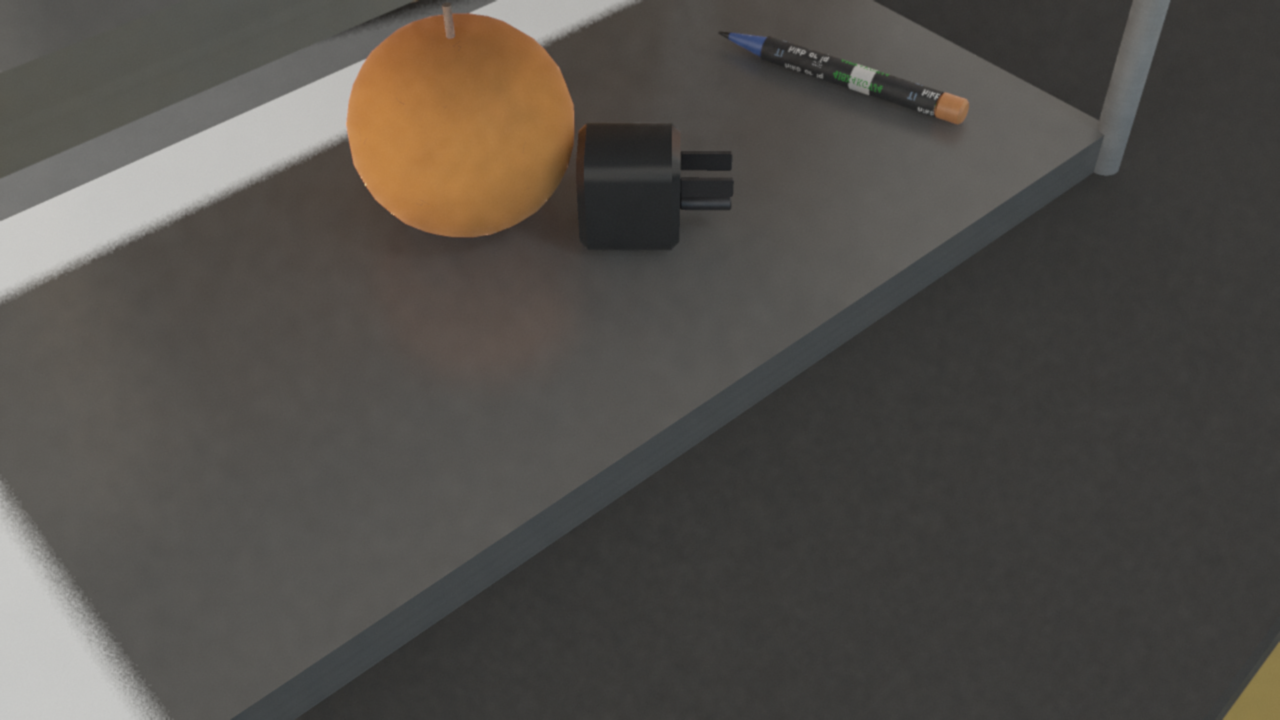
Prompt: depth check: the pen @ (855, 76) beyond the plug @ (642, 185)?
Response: yes

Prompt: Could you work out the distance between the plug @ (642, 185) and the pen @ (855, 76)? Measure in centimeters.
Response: The distance is about 11.6 centimeters.

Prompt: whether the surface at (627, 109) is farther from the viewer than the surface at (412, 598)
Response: yes

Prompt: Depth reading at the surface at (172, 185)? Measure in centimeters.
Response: Depth: 44.5 centimeters.

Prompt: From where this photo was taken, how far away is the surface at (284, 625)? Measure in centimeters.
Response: Roughly 32.6 centimeters.

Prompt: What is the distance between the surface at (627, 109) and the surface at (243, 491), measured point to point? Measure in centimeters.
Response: They're about 19.5 centimeters apart.

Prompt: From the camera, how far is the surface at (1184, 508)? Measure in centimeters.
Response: Looks like 36.8 centimeters.

